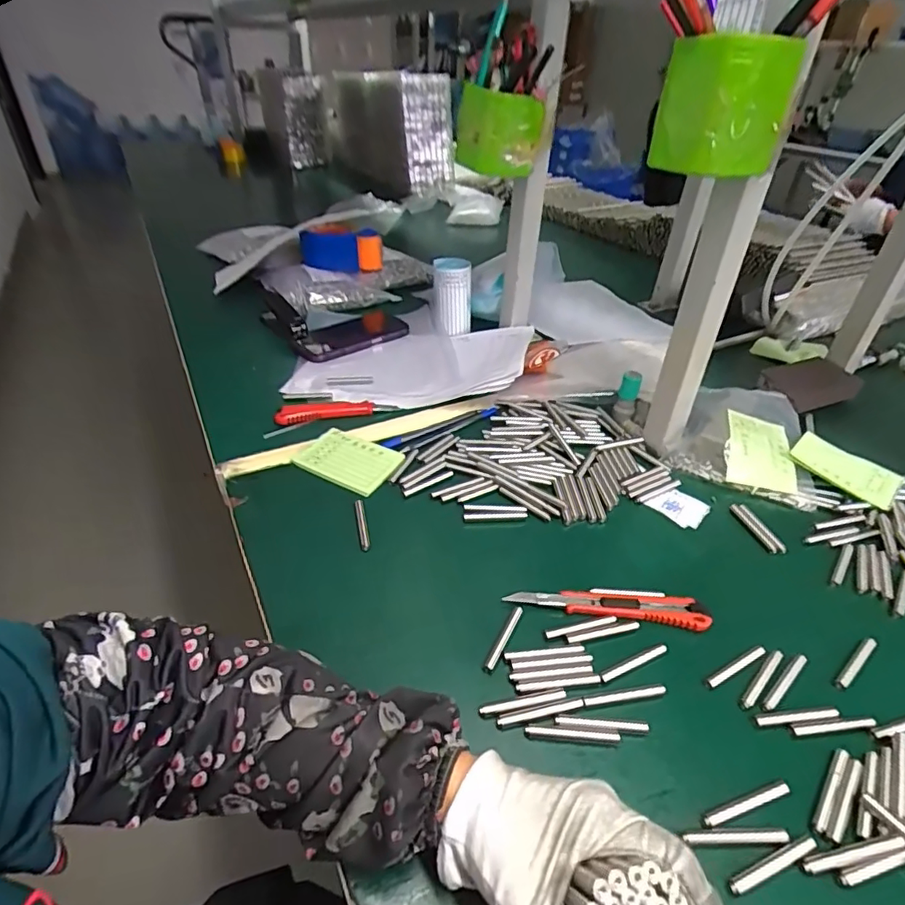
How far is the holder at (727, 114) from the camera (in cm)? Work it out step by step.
Edge pixels: (648, 167), (804, 40)
Real span across the view ≈ 14.7 cm
Span in the image = √((804 - 648)² + (167 - 40)²) = 201 px
Focal length ≈ 540 px
Distance from the camera = focal length × real span / span in the image = 540 × 14.7 / 201 = 39.5 cm
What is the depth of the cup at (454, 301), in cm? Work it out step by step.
Edge pixels: (451, 257), (451, 336)
Real span across the view ≈ 11.7 cm
Span in the image = 336 - 257 = 79 px
Distance from the camera = focal length × real span / span in the image = 540 × 11.7 / 79 = 80.0 cm
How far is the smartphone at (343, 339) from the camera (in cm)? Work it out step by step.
Edge pixels: (297, 354), (402, 320)
Real span across the view ≈ 16.6 cm
Span in the image = √((402 - 297)² + (354 - 320)²) = 110 px
Distance from the camera = focal length × real span / span in the image = 540 × 16.6 / 110 = 81.5 cm
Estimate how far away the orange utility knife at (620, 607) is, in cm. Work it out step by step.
Edge pixels: (513, 593), (713, 621)
Real span across the view ≈ 15.6 cm
Span in the image = √((713 - 513)² + (621 - 593)²) = 202 px
Distance from the camera = focal length × real span / span in the image = 540 × 15.6 / 202 = 41.7 cm
